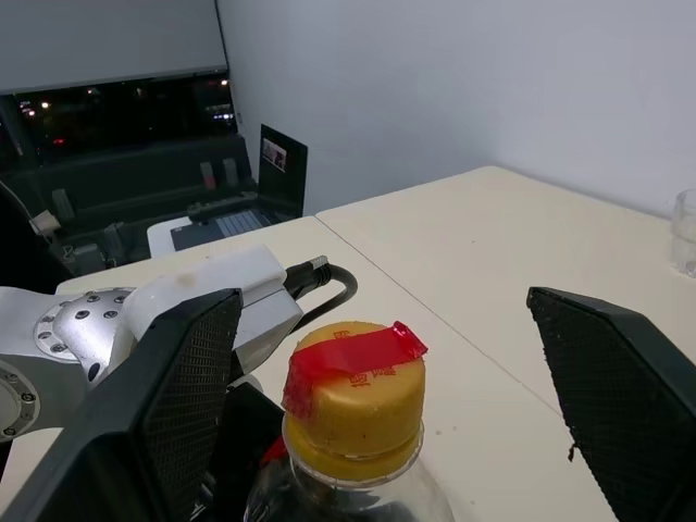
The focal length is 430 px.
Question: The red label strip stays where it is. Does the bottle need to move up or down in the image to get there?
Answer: up

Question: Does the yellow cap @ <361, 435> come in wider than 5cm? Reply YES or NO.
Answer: NO

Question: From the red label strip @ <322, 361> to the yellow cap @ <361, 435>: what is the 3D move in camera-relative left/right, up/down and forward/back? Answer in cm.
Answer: right by 0.8cm, down by 1.3cm and back by 0.6cm

